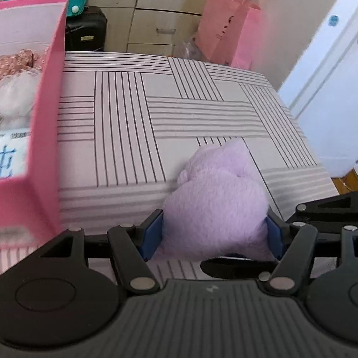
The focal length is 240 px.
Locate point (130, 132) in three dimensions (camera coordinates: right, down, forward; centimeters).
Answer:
(-5.9, -5.4, 27.5)

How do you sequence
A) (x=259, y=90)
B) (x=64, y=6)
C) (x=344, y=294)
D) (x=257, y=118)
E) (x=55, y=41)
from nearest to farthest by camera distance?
(x=344, y=294) < (x=55, y=41) < (x=64, y=6) < (x=257, y=118) < (x=259, y=90)

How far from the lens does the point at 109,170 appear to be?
9.45 inches

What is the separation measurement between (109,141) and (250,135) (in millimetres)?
198

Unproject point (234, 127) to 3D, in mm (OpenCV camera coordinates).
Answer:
(80, -74, 332)

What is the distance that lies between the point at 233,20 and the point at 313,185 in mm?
651

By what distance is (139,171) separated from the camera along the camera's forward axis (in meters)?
0.250

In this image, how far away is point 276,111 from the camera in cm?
39.1

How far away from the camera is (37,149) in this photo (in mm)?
125

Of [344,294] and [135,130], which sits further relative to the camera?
[135,130]

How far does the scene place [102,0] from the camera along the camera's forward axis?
74.6 centimetres

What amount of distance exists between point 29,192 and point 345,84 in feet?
2.913

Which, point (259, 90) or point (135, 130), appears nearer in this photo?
point (135, 130)

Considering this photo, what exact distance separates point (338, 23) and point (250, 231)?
2.132ft

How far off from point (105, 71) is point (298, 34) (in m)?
0.537

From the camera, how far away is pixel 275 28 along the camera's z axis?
58.4cm

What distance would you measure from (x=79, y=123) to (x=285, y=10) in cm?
67.0

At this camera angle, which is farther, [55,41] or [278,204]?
[278,204]

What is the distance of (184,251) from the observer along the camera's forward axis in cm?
13.6

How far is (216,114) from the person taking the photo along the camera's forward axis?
337 mm

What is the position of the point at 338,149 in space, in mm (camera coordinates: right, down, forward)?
(804, -137, 1007)

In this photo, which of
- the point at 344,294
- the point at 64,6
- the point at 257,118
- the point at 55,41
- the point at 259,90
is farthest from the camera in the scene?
the point at 259,90

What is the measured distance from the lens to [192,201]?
0.137m
